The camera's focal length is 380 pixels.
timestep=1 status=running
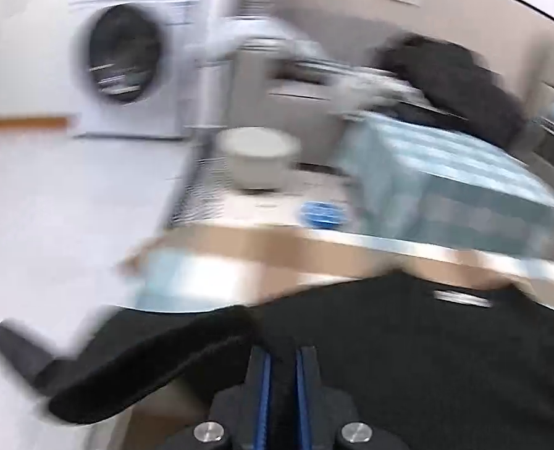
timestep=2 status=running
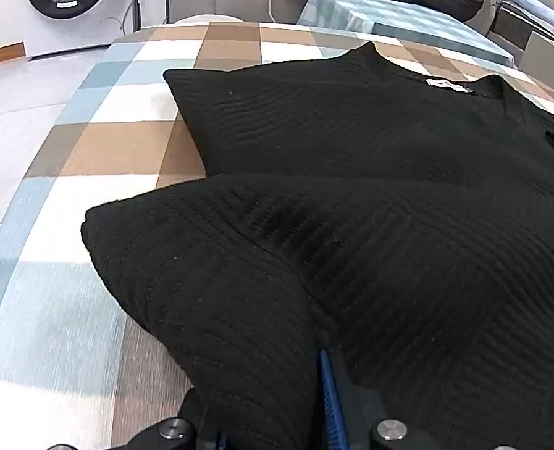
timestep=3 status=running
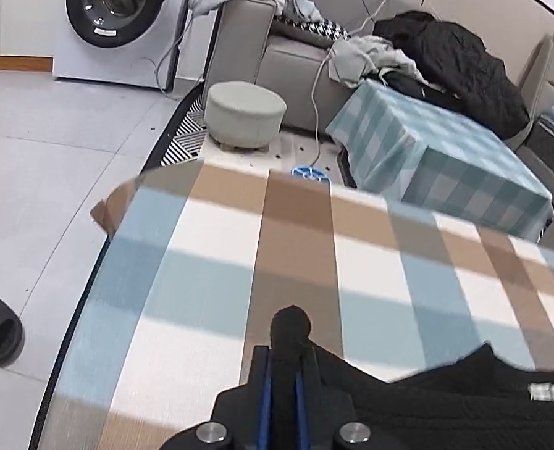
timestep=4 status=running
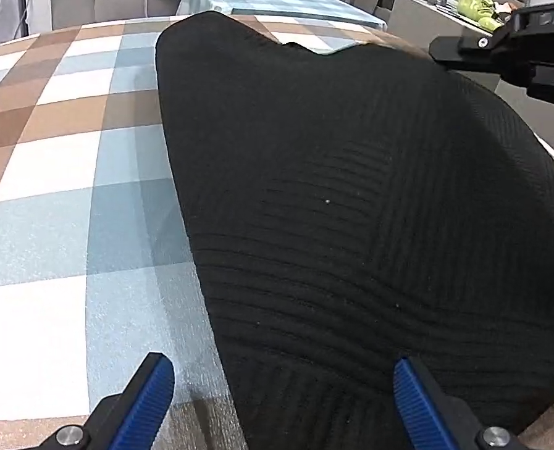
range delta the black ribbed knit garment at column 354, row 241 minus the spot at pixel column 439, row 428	3.6 inches.
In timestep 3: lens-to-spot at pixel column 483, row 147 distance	49.3 inches.
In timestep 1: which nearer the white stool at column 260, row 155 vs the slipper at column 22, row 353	The slipper.
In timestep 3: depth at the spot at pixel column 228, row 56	58.7 inches.
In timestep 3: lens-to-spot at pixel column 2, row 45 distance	62.5 inches.
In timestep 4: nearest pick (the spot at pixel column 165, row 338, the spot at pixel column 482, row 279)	The spot at pixel column 165, row 338.
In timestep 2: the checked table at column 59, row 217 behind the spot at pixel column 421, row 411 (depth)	2.9 inches.
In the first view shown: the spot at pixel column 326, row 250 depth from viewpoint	19.1 inches.
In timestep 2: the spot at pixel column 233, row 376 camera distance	3.8 inches.
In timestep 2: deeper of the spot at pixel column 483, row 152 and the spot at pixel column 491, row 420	The spot at pixel column 483, row 152.
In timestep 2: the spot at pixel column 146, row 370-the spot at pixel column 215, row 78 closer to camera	The spot at pixel column 146, row 370.
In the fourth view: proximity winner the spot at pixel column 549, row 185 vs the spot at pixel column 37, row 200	The spot at pixel column 37, row 200.
